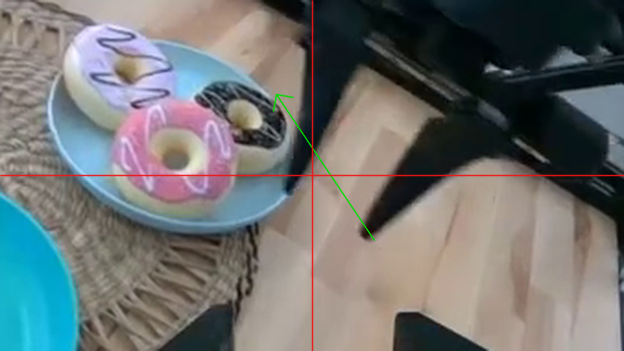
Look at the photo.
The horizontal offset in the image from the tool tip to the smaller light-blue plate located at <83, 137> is 13.8 cm left.
